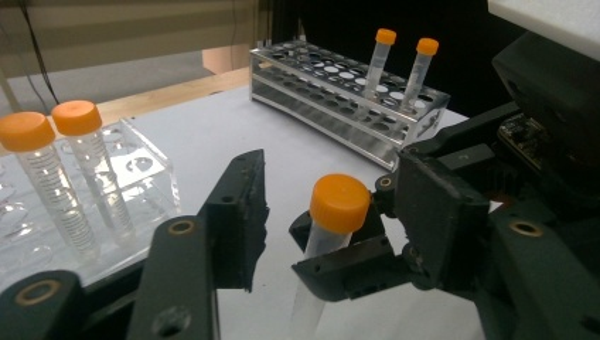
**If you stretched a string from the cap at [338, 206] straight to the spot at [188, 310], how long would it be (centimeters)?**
Around 6.6 centimeters, point to point.

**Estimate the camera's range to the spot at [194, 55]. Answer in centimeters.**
245.8 centimeters.

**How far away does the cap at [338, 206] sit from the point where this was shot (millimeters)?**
About 105 millimeters.

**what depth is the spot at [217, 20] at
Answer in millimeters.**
About 1562 millimeters from the camera.

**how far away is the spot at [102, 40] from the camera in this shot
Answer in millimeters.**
Maybe 1282 millimeters.

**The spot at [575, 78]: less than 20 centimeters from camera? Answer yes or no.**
Yes.

